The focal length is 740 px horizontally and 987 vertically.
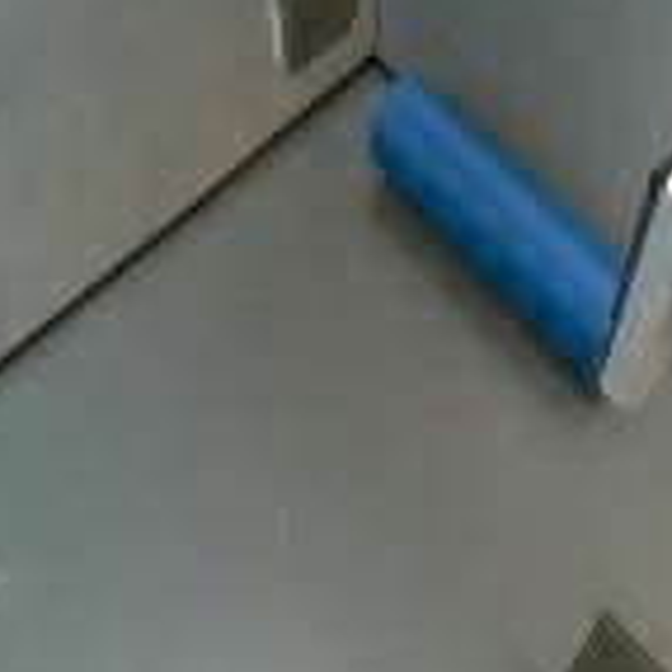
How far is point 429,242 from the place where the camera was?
0.370 metres

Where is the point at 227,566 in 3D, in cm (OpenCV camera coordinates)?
(-4.3, 7.0, 30.3)

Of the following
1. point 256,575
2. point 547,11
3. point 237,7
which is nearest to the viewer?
point 256,575

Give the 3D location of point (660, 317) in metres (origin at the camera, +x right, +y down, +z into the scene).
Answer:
(0.055, -0.002, 0.119)

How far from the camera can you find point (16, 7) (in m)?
0.343

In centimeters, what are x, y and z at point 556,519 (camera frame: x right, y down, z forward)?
(9.2, 5.7, 29.8)

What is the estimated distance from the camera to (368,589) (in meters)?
0.293

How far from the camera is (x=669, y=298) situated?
0.384 feet

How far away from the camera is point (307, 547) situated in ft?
0.996

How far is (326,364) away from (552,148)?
0.140 meters

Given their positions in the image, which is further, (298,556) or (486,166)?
(486,166)

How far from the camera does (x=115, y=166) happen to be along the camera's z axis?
36.6 cm

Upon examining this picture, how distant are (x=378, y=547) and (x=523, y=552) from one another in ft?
0.194

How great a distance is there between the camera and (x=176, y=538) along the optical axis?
31.1 cm

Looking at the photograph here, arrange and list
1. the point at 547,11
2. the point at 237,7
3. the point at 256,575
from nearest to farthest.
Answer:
1. the point at 256,575
2. the point at 547,11
3. the point at 237,7

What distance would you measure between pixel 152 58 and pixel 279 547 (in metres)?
0.191

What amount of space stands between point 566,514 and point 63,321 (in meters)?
0.243

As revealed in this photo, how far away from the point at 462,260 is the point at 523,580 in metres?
0.126

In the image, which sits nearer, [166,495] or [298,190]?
[166,495]

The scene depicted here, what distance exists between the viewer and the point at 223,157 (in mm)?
390

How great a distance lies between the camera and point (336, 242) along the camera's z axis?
37.5 centimetres

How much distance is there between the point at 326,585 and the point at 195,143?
7.28 inches
